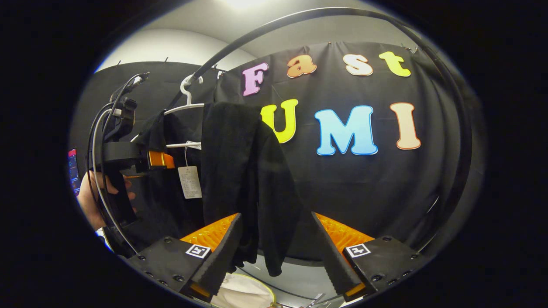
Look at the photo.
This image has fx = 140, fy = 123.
How do the spot at x=335, y=121 and the paper tag at x=189, y=182 compare, which is closer to the camera? Answer in a sentence.
Answer: Looking at the spot at x=335, y=121 and the paper tag at x=189, y=182, what sits nearer the lens is the paper tag at x=189, y=182.
How do the spot at x=220, y=87 and the spot at x=205, y=70 compare, which is closer to the camera? Answer in a sentence.
Answer: Looking at the spot at x=220, y=87 and the spot at x=205, y=70, what sits nearer the lens is the spot at x=205, y=70.
How do the spot at x=387, y=187 and the spot at x=234, y=99 compare, which is closer to the camera? Answer in a sentence.
Answer: Looking at the spot at x=387, y=187 and the spot at x=234, y=99, what sits nearer the lens is the spot at x=387, y=187.
How do the spot at x=223, y=215 and the spot at x=380, y=106 compare, which is closer to the camera? Answer in a sentence.
Answer: Looking at the spot at x=223, y=215 and the spot at x=380, y=106, what sits nearer the lens is the spot at x=223, y=215.
In three-dimensional space, how far apart are the paper tag at x=189, y=182 and the spot at x=220, y=87, in inches? Answer in a sentence.
Answer: The paper tag at x=189, y=182 and the spot at x=220, y=87 sit about 52.4 in from each other.
